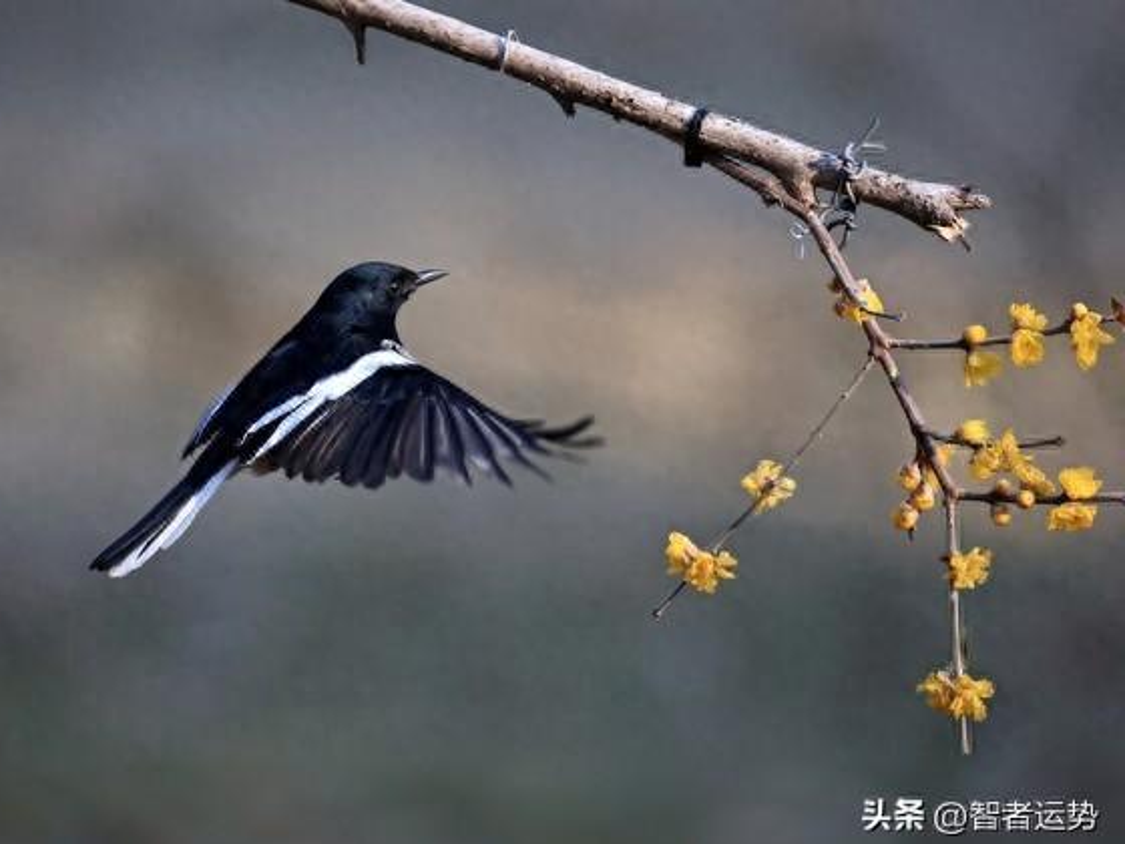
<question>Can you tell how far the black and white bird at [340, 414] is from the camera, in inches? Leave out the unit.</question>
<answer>42.2</answer>
